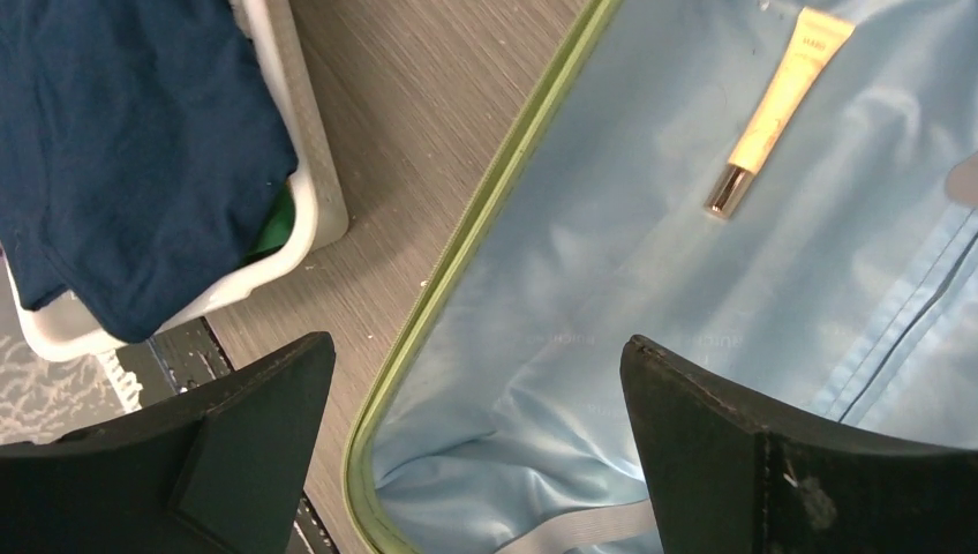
Query: Rotating the image by a half turn, which half holds the cream tube at [824, 31], left or right? Answer in JSON.
Result: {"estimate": "left"}
Query: Turned upside down, would this picture show the cream tube at [824, 31] on the gripper's right? Answer in JSON.
Result: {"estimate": "no"}
Query: Would cropping away the right half of the photo leave the part of the suitcase at [810, 294] in it? Answer in JSON.
Result: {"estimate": "no"}
